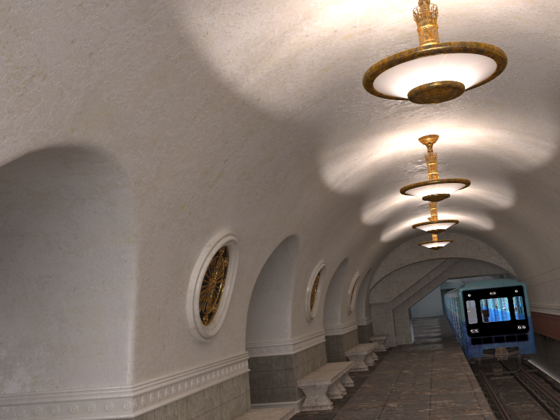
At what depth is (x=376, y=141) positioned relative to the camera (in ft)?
28.7

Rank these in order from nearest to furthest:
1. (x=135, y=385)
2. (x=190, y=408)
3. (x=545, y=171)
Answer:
(x=135, y=385)
(x=190, y=408)
(x=545, y=171)

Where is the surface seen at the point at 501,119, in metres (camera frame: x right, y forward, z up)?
(2.84, 8.05, 1.16)

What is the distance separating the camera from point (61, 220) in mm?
5114

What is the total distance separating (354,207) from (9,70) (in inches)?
373

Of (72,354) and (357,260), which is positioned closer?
(72,354)

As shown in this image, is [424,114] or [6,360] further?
[424,114]

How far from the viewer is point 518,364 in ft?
69.1

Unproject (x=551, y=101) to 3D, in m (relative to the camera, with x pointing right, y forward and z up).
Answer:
(2.99, 6.89, 1.19)

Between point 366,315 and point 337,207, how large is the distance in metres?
12.7

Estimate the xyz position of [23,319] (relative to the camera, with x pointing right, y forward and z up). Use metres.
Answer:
(-2.20, 5.63, -0.94)

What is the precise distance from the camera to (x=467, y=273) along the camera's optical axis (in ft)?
81.8

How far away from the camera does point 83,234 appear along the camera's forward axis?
521 cm

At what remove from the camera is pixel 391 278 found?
2407cm

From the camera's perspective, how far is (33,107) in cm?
346

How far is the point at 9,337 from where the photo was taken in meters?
5.66

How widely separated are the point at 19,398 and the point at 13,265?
3.72 ft

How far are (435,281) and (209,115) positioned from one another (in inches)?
845

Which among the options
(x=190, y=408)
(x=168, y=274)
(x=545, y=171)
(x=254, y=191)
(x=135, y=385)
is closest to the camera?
(x=135, y=385)

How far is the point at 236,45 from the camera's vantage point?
4586 mm

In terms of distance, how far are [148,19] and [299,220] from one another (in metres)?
6.15

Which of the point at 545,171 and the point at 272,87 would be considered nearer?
the point at 272,87

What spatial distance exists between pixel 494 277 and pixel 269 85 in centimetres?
2548
